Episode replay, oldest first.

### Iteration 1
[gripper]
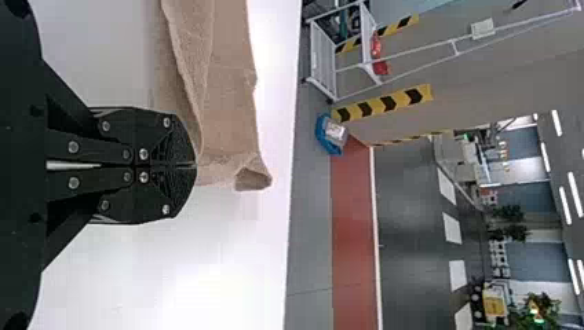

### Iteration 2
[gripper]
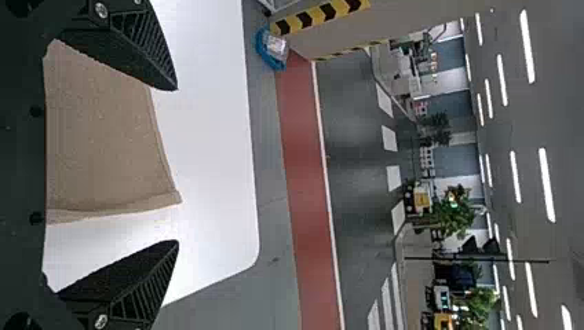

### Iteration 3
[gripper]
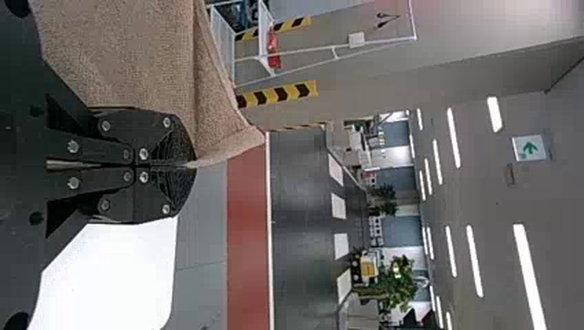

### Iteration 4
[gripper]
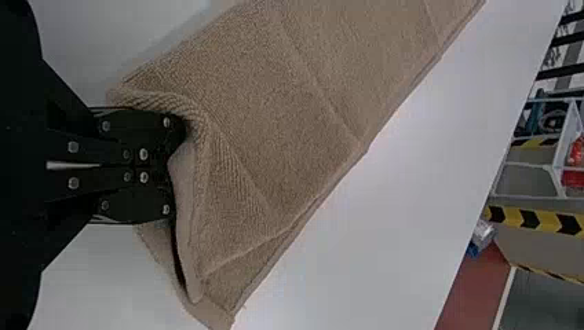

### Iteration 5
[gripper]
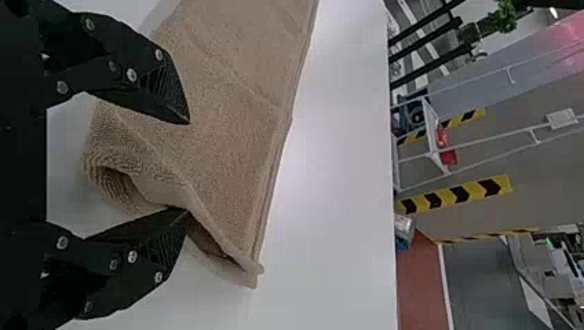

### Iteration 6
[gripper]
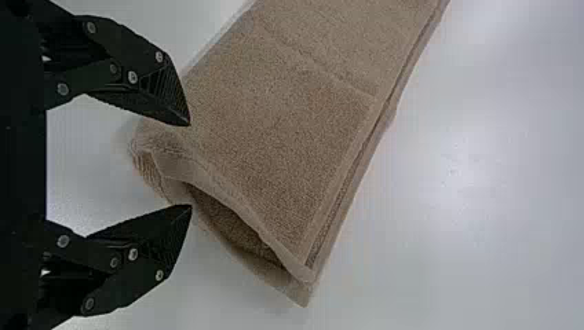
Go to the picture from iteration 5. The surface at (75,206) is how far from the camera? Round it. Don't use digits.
nineteen centimetres

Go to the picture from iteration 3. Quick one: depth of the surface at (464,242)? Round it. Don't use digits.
six hundred twenty-three centimetres

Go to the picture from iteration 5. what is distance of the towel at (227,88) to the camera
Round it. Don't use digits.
thirty-one centimetres

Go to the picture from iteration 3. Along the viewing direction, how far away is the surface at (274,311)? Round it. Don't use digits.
three hundred fourteen centimetres

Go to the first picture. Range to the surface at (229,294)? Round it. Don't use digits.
forty centimetres

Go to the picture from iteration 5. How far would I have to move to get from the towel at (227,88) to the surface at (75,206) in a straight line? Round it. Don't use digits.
seventeen centimetres

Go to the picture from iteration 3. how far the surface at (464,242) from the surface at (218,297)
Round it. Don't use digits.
five hundred eighty-one centimetres

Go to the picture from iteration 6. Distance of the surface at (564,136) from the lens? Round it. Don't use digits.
forty-two centimetres

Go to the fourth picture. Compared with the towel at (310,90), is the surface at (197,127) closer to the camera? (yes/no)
yes

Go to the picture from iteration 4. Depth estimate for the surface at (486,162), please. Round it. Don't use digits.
forty-six centimetres

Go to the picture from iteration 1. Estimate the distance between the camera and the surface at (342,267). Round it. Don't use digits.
two hundred thirty-two centimetres

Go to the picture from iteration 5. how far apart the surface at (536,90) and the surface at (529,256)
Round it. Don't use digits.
five hundred one centimetres

